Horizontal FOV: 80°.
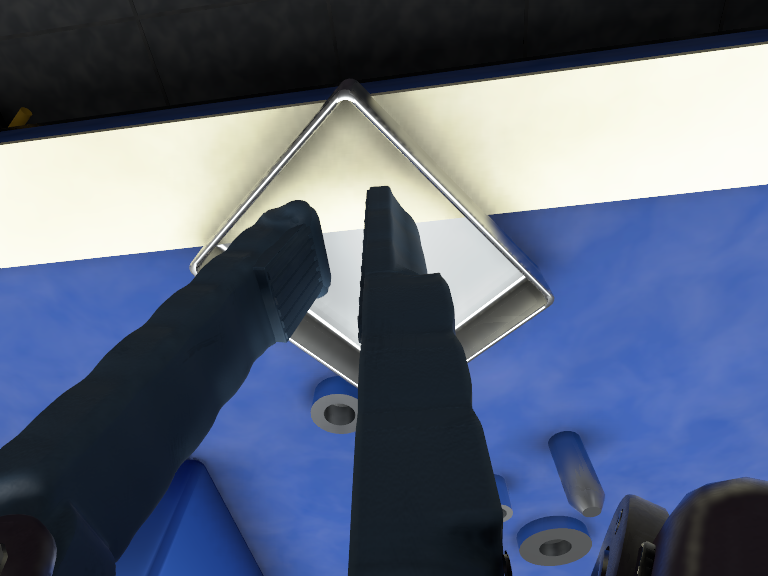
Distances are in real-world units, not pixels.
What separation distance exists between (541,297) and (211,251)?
0.632 ft

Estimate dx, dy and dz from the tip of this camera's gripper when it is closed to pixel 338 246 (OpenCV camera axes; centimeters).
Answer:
(-2.1, 0.1, 7.9)

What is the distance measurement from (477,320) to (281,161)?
0.157m

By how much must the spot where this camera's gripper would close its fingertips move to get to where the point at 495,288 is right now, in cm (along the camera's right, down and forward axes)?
(7.6, 2.6, 9.3)

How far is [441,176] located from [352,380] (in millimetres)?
139

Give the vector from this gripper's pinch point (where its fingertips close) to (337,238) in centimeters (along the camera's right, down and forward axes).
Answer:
(-2.2, -0.4, 7.6)

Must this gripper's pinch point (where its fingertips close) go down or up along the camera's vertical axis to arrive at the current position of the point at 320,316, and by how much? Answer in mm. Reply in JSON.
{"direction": "down", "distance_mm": 44}

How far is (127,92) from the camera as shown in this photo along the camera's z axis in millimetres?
1100

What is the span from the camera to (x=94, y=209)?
0.257 meters

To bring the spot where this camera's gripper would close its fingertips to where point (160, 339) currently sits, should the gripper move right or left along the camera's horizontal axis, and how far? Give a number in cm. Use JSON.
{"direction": "left", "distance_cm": 5.0}

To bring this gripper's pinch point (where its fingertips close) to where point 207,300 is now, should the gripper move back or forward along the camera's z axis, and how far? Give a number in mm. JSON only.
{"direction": "back", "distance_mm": 66}

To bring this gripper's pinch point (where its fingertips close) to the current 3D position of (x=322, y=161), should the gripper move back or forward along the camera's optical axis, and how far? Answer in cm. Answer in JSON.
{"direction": "forward", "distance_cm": 4.9}

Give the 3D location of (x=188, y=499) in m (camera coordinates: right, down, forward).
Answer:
(-0.154, 0.166, 0.357)

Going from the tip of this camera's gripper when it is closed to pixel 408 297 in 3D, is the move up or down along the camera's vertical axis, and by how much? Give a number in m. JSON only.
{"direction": "down", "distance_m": 0.028}

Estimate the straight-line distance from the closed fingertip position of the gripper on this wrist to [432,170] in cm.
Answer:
5.0

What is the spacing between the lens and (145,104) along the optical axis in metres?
1.114

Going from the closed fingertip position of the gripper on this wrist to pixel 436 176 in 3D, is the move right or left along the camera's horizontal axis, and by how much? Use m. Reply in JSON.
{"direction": "right", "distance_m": 0.031}

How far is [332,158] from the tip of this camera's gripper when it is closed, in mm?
68

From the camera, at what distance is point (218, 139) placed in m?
0.235

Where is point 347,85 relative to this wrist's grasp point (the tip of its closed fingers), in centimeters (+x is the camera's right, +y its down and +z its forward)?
(-1.1, -6.6, 1.3)
